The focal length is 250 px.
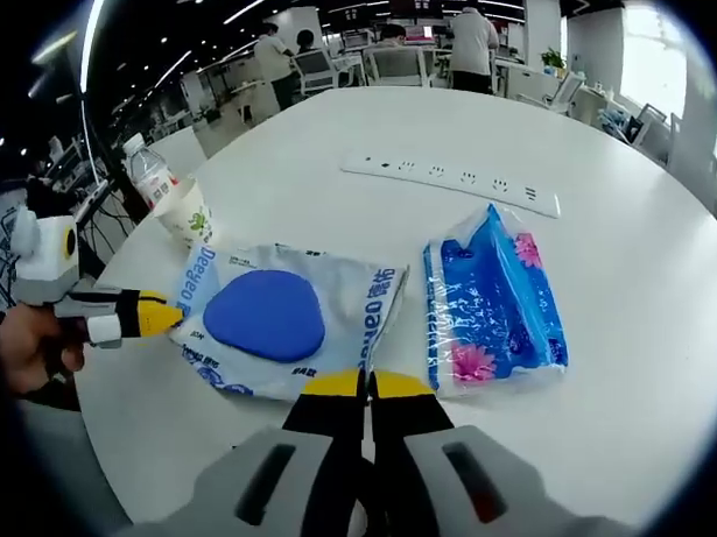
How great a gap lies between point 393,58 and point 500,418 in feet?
7.13

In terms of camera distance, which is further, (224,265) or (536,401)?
(224,265)

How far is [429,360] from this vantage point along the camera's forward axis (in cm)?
15.2

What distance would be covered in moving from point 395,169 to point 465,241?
16.1 centimetres

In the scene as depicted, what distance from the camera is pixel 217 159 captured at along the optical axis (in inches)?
19.81

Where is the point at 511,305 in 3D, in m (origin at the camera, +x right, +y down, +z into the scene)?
(0.094, 0.023, 0.130)

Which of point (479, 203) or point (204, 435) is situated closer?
point (204, 435)

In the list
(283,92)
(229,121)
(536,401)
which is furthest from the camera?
(229,121)

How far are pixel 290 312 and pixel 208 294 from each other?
9.8cm

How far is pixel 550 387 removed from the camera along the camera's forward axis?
11.8 cm

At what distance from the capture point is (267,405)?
149mm

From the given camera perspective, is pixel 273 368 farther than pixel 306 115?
No

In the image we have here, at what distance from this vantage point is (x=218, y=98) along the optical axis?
3679 millimetres

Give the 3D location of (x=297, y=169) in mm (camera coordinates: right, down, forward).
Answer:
(-95, -153, 353)

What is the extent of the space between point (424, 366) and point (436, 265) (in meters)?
0.08

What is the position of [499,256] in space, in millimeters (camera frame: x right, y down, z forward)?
(96, -8, 149)

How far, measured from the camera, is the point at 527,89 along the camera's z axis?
4.927ft

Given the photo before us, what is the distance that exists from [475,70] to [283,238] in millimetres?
2385

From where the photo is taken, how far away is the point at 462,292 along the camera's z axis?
16.9cm

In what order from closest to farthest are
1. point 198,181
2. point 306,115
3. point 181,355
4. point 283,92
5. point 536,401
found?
point 536,401, point 181,355, point 198,181, point 306,115, point 283,92

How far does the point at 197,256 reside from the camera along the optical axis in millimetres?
216

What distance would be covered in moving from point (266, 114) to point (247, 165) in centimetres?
440.0

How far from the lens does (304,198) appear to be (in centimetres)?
29.5
